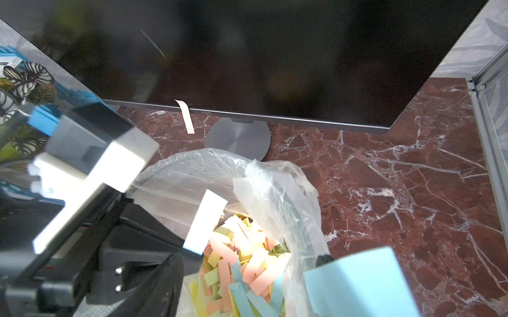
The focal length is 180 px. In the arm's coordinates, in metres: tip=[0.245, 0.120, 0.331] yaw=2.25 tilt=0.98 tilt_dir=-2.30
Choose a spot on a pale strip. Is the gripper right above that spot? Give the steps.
Pale strip: pixel (204, 222)
Where the gripper would land: (281, 262)
Offset right in the image: about -0.051 m
Offset up in the image: about 0.029 m
Image right, in the arm's axes = (cos(yaw), sin(yaw)) = (cos(2.25), sin(2.25)) = (-0.628, 0.778)
Image up, in the arm's axes = (-sin(yaw), cos(yaw)) = (-0.778, -0.628)
Move = offset right * image right + offset up * image up = -0.051 * (-0.628, 0.778) + 0.029 * (-0.778, -0.628) = (0.009, -0.058) m
New position = tip + move = (0.245, 0.120) + (0.009, -0.058) = (0.254, 0.062) m
Distance to move = sqrt(0.009^2 + (-0.058)^2) = 0.059 m
Lined up (within 0.02 m)? 0.059 >= 0.02, so no
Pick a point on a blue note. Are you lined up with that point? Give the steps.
Blue note: pixel (357, 283)
Where the gripper would land: (281, 262)
Offset right in the image: about 0.043 m
Offset up in the image: about -0.007 m
Image right, in the arm's axes = (cos(yaw), sin(yaw)) = (cos(2.25), sin(2.25)) = (-0.628, 0.778)
Image up, in the arm's axes = (-sin(yaw), cos(yaw)) = (-0.778, -0.628)
Move = offset right * image right + offset up * image up = 0.043 * (-0.628, 0.778) + (-0.007) * (-0.778, -0.628) = (-0.022, 0.038) m
New position = tip + move = (0.245, 0.120) + (-0.022, 0.038) = (0.223, 0.158) m
Distance to move = sqrt((-0.022)^2 + 0.038^2) = 0.044 m
Lined up (within 0.02 m)? 0.044 >= 0.02, so no
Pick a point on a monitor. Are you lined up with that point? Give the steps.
Monitor: pixel (247, 55)
Where the gripper would land: (281, 262)
Offset right in the image: about -0.009 m
Offset up in the image: about 0.209 m
Image right, in the arm's axes = (cos(yaw), sin(yaw)) = (cos(2.25), sin(2.25)) = (-0.628, 0.778)
Image up, in the arm's axes = (-sin(yaw), cos(yaw)) = (-0.778, -0.628)
Move = offset right * image right + offset up * image up = -0.009 * (-0.628, 0.778) + 0.209 * (-0.778, -0.628) = (-0.157, -0.138) m
New position = tip + move = (0.245, 0.120) + (-0.157, -0.138) = (0.088, -0.018) m
Distance to move = sqrt((-0.157)^2 + (-0.138)^2) = 0.209 m
Lined up (within 0.02 m)? 0.209 >= 0.02, so no
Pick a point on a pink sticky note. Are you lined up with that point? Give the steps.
Pink sticky note: pixel (186, 119)
Where the gripper would land: (281, 262)
Offset right in the image: about -0.173 m
Offset up in the image: about 0.246 m
Image right, in the arm's axes = (cos(yaw), sin(yaw)) = (cos(2.25), sin(2.25)) = (-0.628, 0.778)
Image up, in the arm's axes = (-sin(yaw), cos(yaw)) = (-0.778, -0.628)
Move = offset right * image right + offset up * image up = -0.173 * (-0.628, 0.778) + 0.246 * (-0.778, -0.628) = (-0.083, -0.289) m
New position = tip + move = (0.245, 0.120) + (-0.083, -0.289) = (0.162, -0.169) m
Distance to move = sqrt((-0.083)^2 + (-0.289)^2) = 0.301 m
Lined up (within 0.02 m)? 0.301 >= 0.02, so no
